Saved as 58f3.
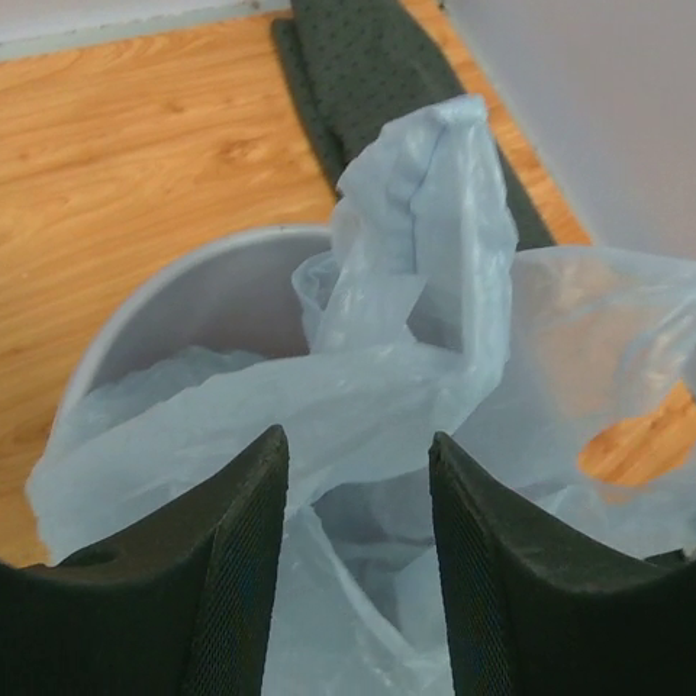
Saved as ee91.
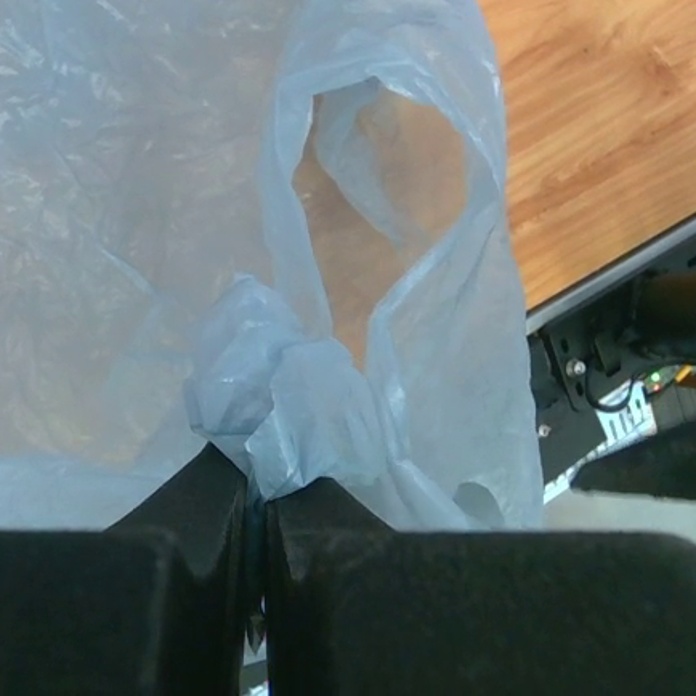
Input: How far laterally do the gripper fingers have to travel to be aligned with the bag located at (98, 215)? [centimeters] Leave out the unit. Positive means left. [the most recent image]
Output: 8.3
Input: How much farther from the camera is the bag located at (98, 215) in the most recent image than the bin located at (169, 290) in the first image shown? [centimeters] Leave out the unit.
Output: 7.0
